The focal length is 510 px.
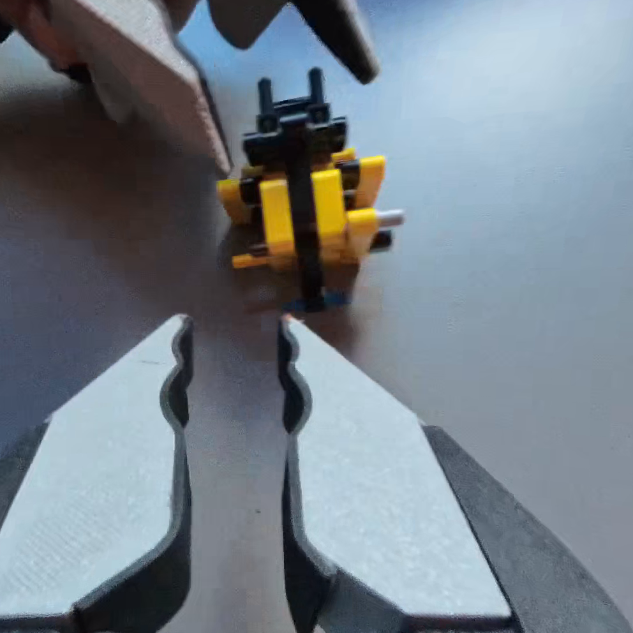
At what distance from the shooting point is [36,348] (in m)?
0.203

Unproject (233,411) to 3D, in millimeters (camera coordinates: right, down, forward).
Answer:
(-33, 38, 191)

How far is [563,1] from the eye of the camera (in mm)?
260

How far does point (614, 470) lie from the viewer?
0.180m

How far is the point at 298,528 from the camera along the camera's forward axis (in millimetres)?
72

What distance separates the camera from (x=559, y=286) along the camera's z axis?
207mm

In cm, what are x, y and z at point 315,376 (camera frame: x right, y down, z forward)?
(-0.1, 1.4, 10.9)

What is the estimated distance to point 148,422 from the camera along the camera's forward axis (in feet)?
0.294

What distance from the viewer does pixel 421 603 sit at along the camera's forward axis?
0.209 ft

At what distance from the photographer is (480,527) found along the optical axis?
0.251ft

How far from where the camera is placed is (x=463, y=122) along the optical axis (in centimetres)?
23.8

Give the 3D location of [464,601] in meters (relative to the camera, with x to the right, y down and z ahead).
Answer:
(0.018, 0.037, 0.065)
